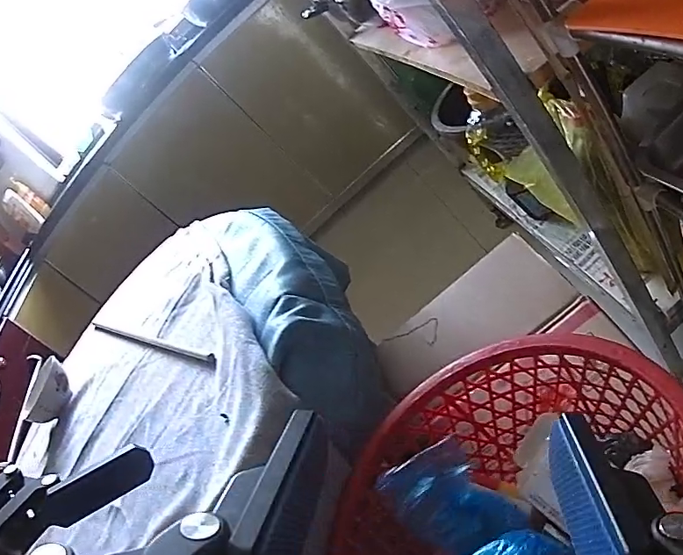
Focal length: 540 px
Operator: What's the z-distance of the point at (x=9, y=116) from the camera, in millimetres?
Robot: 2000 millimetres.
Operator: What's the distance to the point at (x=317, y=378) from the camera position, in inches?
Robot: 14.6 inches.
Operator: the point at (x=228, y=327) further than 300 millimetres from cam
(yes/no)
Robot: Yes.
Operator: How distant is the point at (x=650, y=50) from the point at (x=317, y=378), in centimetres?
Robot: 30.4 centimetres.
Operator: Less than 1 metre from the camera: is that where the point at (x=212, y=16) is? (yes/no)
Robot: No.
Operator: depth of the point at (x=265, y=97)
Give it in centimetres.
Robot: 158.3 centimetres.
